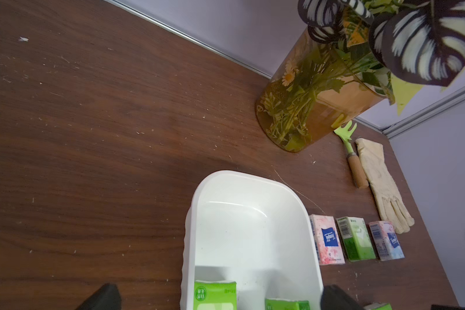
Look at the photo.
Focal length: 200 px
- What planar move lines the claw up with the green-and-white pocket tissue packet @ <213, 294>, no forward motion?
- 0.5 in to the left / 4.2 in down
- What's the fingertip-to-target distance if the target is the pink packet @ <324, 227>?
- Around 11.5 in
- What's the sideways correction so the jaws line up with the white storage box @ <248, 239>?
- 1.3 in to the right
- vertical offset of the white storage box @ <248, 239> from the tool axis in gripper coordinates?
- 4.5 in down
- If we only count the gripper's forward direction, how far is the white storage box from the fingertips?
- Around 6.0 in
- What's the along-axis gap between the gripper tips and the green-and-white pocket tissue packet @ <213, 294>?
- Around 2.7 in
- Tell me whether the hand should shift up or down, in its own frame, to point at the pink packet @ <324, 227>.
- Down
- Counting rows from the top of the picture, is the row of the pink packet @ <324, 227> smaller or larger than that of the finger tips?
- Smaller
